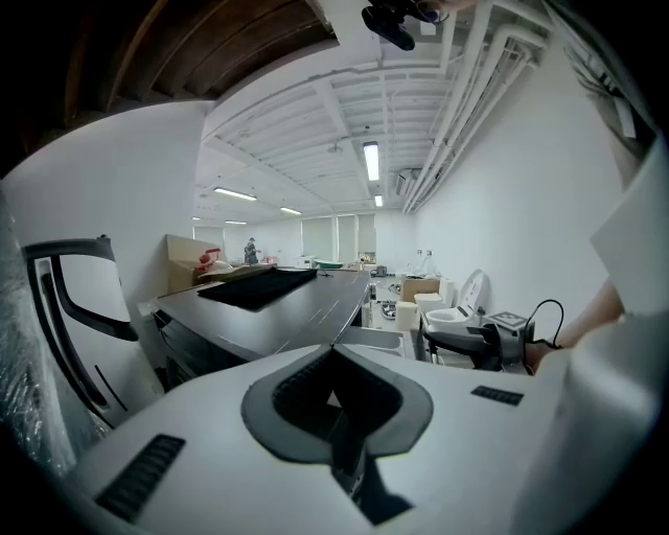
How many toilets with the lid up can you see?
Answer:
There is one toilet with its lid up.
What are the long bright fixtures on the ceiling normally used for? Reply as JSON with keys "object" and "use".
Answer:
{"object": "ceiling light", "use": "lighting the room"}
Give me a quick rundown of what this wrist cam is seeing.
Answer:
It's a wide fisheye view of a white-walled workshop-like room with exposed white pipes and strip lights overhead. A big dark table with a black sheet on it sits in the middle, with a white toilet and assorted gear to the right. Something white with a dark opening fills the foreground, and there's clear plastic wrap at the left edge.
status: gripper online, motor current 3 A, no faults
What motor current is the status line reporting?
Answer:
The reported motor current is 3 A.
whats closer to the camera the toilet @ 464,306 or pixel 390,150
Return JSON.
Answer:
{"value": "toilet @ 464,306"}
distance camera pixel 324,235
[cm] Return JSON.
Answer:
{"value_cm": 507}
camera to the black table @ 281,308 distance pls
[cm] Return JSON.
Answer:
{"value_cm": 28}
